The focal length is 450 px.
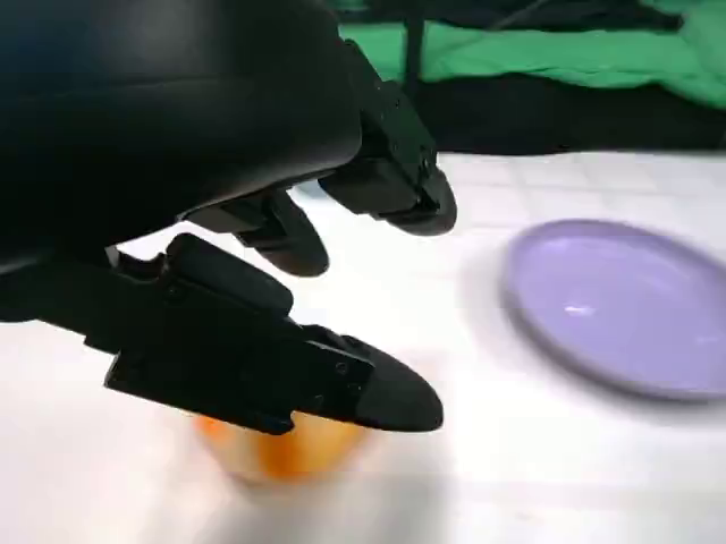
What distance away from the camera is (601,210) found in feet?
1.619

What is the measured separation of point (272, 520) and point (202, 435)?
6.4 cm

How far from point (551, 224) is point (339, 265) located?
7.88 inches

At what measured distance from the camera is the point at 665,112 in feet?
1.948

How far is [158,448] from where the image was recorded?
24.7 cm

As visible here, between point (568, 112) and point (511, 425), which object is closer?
point (511, 425)

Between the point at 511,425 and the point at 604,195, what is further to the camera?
the point at 604,195

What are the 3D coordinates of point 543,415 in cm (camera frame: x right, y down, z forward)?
(11.1, 9.0, 28.2)

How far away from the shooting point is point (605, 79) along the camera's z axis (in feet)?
1.906

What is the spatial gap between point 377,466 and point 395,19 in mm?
553

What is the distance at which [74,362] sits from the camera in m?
0.286

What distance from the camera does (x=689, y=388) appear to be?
0.292 metres

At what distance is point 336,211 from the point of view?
0.447 meters

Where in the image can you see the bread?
(278, 448)

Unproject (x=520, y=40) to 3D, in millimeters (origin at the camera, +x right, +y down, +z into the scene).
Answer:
(218, -338, 638)

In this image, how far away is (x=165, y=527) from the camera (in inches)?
8.52

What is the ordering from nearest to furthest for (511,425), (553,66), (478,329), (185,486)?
1. (185,486)
2. (511,425)
3. (478,329)
4. (553,66)

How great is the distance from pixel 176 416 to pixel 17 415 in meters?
0.090
